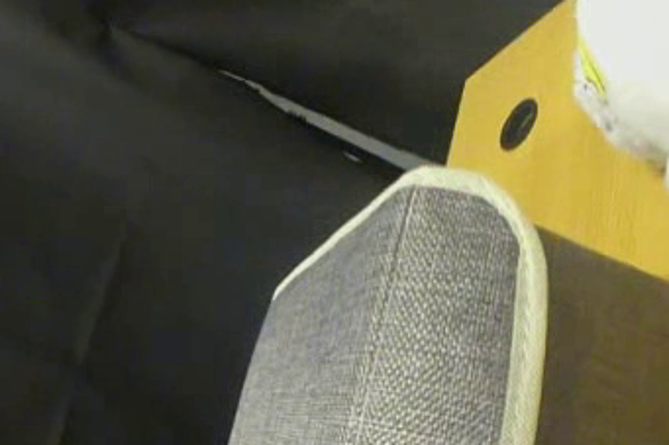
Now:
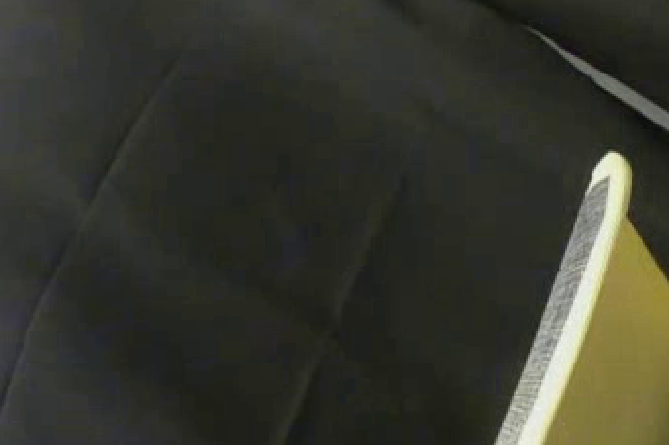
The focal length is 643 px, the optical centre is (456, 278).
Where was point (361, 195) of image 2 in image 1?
[88, 242]
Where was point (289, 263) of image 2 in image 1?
[31, 310]
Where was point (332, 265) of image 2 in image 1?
[68, 308]
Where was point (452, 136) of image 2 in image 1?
[165, 181]
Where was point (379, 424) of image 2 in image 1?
out of view
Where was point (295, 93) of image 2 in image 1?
[28, 155]
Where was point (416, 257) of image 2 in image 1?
[141, 294]
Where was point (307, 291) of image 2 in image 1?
[48, 334]
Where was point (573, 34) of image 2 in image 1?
[272, 76]
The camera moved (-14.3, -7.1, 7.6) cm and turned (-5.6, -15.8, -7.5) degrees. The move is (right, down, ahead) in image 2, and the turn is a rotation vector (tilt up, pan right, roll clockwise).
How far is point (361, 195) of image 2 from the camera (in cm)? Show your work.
In image 1: (88, 242)
Lens distortion: too large to triangulate
Depth ≈ 82.0 cm
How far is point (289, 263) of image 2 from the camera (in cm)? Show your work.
In image 1: (31, 310)
Lens distortion: too large to triangulate
Depth ≈ 79.3 cm
